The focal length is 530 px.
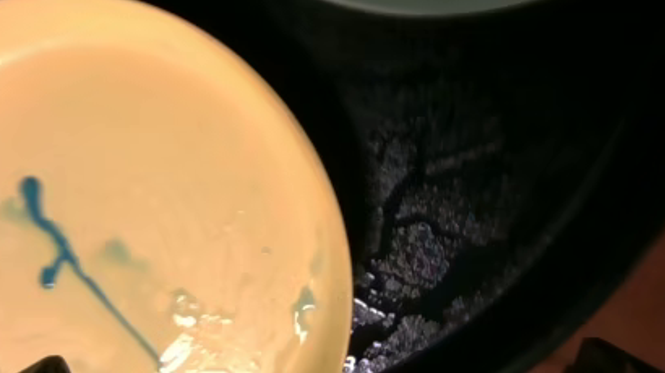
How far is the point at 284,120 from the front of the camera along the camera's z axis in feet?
0.50

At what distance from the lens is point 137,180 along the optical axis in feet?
0.57

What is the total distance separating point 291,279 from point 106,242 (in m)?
0.07

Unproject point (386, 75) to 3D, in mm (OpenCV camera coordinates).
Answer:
(17, -35, 168)

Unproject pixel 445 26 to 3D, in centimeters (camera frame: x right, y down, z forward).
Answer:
(3.4, -4.9, 16.3)

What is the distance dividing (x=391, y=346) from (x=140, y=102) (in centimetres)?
12.1

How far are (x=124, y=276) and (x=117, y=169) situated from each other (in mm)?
38

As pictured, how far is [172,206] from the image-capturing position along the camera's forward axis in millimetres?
176

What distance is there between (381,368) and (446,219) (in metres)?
0.06

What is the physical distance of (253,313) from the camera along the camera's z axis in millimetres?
180

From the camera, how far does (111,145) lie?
0.570ft

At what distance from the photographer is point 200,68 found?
0.531 feet

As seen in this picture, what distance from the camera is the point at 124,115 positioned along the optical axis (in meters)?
0.17

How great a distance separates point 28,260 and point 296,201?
10.2 centimetres

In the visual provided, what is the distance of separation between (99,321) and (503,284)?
143 mm

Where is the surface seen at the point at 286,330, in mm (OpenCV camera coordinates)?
(-16, 49, 179)

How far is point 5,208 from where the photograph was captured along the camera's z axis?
182mm

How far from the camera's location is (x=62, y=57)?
169mm
